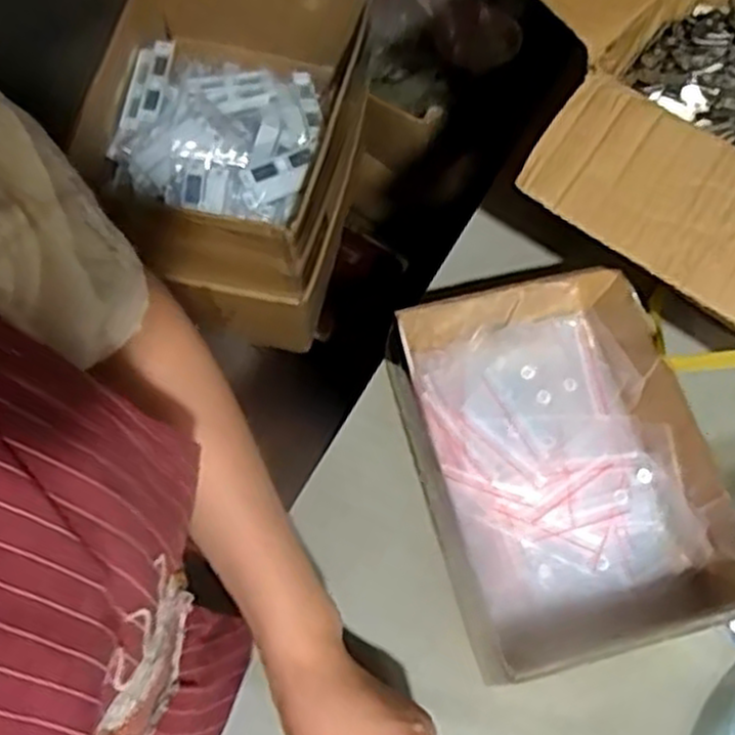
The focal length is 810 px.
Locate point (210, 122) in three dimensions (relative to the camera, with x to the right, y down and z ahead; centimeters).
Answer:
(-15.9, -24.8, 81.1)

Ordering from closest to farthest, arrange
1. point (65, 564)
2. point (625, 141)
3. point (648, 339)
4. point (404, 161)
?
point (65, 564) < point (625, 141) < point (648, 339) < point (404, 161)

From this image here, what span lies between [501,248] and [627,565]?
0.874 ft

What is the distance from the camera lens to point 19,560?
0.253 meters

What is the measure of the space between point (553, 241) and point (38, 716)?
1.766ft

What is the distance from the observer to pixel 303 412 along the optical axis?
3.049 ft

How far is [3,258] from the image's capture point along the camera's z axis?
0.953 feet

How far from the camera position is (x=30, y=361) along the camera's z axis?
278 mm

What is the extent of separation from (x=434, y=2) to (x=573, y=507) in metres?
0.806

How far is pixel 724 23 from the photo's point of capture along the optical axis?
64.1cm

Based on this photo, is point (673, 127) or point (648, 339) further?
point (648, 339)

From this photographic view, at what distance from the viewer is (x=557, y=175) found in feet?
1.673

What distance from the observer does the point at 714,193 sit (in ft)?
1.662

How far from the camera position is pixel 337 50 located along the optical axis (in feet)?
2.913

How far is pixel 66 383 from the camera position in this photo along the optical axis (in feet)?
0.955

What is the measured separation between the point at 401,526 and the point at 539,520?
0.100m

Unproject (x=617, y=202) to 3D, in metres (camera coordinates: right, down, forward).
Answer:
(0.157, -0.104, 0.507)

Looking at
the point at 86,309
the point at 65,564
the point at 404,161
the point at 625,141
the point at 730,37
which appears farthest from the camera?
the point at 404,161

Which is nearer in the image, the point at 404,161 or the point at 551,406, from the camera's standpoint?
the point at 551,406

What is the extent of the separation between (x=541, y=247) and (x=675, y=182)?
0.172m

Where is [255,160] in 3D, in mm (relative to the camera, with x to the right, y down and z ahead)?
(-111, -205, 795)

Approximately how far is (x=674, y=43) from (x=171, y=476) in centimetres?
53.1
